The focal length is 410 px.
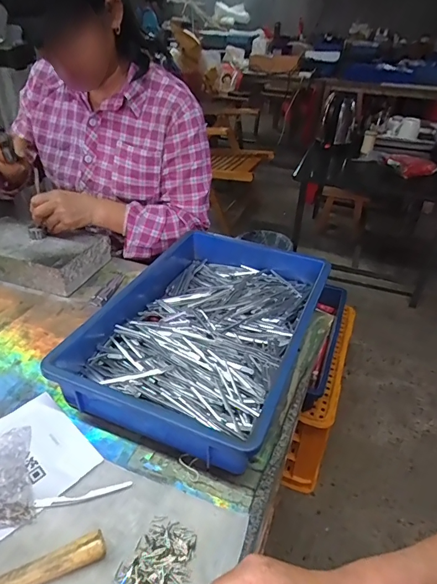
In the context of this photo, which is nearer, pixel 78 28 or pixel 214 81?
pixel 78 28

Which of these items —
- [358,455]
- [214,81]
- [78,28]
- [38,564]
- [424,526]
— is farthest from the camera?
[214,81]

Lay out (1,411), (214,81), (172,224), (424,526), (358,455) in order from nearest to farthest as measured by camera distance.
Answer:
(1,411) < (172,224) < (424,526) < (358,455) < (214,81)

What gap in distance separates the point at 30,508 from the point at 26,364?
222 millimetres

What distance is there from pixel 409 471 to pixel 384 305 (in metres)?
0.668

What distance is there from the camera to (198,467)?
484mm

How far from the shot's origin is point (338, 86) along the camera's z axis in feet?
6.967

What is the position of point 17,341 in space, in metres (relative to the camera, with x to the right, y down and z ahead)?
(-0.311, 0.077, 0.634)

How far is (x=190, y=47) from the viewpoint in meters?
2.001

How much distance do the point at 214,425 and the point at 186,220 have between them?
477mm

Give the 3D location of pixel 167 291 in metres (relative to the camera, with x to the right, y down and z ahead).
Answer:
(-0.092, -0.001, 0.735)

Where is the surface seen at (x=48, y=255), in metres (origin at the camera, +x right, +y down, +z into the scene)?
(-0.305, -0.066, 0.737)

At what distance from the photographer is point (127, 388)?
52.6cm

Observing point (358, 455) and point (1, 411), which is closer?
point (1, 411)

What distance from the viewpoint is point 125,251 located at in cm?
84.4

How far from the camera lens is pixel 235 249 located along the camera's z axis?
781mm

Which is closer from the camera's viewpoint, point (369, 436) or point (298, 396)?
point (298, 396)

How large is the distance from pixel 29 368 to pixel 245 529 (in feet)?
1.216

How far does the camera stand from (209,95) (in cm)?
213.9

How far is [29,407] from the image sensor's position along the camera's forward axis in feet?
1.741

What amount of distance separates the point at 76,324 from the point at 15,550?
0.342 m

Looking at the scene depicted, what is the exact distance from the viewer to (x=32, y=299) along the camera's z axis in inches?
28.44

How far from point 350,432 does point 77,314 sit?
0.821 meters
